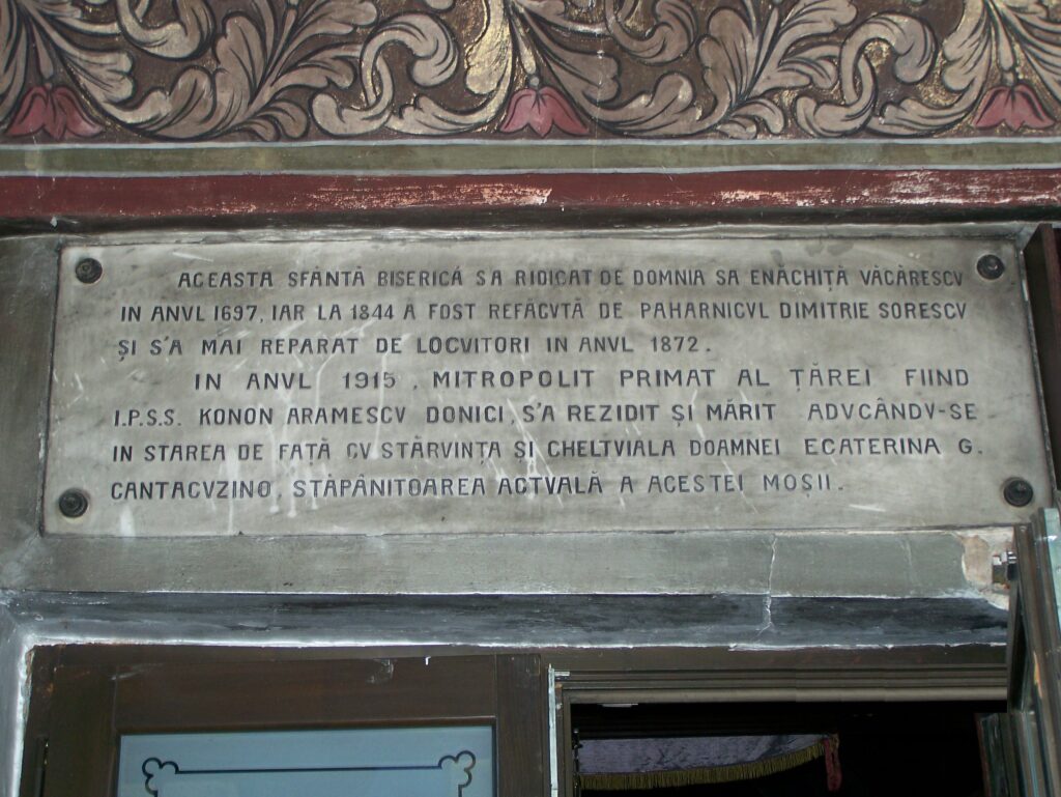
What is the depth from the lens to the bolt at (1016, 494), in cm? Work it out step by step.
Edges: (1002, 492), (1034, 492)
Actual size parallel to the image plane ≈ 4.3 cm
Size in pixels = 1034 - 1002 = 32 px
Focal length ≈ 1810 px
Distance from the camera = focal length * actual size / size in pixels = 1810 * 4.3 / 32 = 243.2 cm
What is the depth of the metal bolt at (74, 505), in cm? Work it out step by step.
Edges: (57, 503), (88, 503)
Actual size parallel to the image plane ≈ 4.2 cm
Size in pixels = 88 - 57 = 31 px
Distance from the camera = focal length * actual size / size in pixels = 1810 * 4.2 / 31 = 245.2 cm
